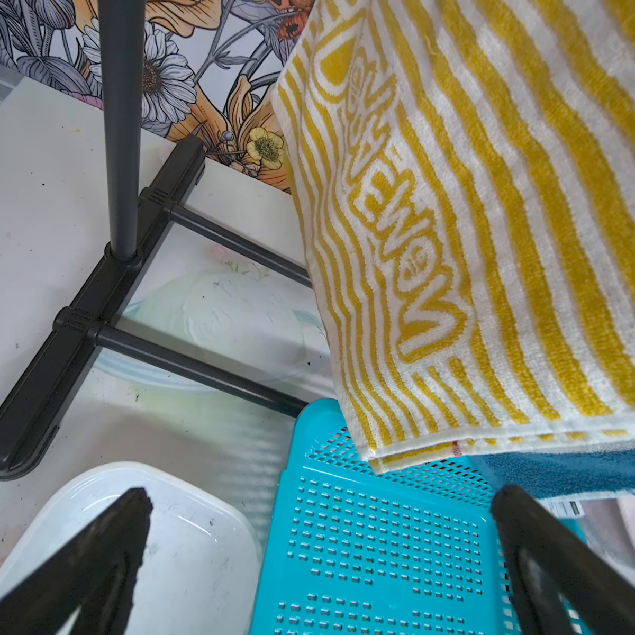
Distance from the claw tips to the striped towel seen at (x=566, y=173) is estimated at 12cm.
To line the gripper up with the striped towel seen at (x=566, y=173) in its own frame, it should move 7cm to the right and 7cm up.
